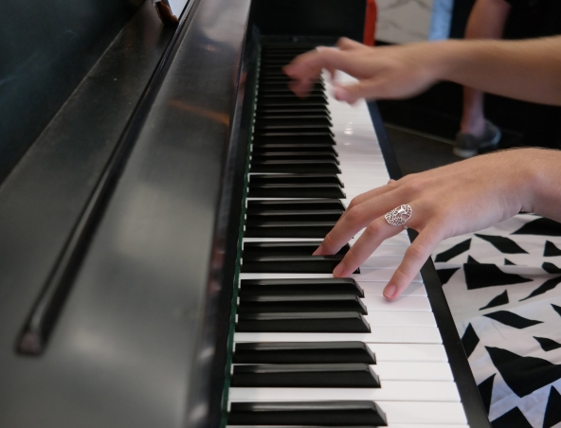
How far does the camera sit from the black piano key at (306, 376)?
=> 49.6 centimeters
From where this photo was taken, how far away is the surface at (423, 197)?
=> 57.4 centimeters
What depth would a depth sensor at the camera report for the white piano key at (353, 394)?
=> 49.1 centimeters
The black piano key at (306, 376) from the white piano key at (353, 394), distance?
=> 3.1 centimeters
